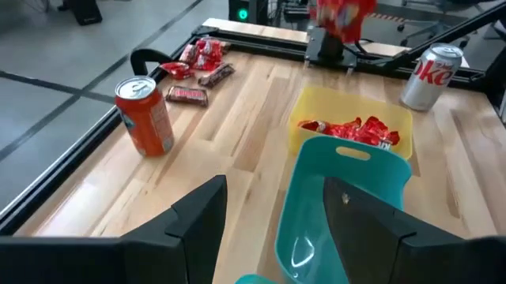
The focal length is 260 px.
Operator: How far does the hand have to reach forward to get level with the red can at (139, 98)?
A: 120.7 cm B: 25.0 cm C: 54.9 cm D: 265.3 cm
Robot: B: 25.0 cm
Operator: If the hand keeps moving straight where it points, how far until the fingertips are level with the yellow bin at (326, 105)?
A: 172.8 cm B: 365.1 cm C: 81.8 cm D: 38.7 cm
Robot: D: 38.7 cm
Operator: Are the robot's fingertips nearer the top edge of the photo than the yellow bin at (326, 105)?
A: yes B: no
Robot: B: no
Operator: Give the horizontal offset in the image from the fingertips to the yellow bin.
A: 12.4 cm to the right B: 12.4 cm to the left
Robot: A: 12.4 cm to the right
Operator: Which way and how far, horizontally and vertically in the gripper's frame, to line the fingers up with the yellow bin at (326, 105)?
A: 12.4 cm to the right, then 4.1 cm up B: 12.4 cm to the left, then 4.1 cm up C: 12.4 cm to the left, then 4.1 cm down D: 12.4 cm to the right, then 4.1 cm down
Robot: D: 12.4 cm to the right, then 4.1 cm down
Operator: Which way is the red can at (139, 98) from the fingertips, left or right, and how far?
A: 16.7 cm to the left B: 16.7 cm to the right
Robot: A: 16.7 cm to the left
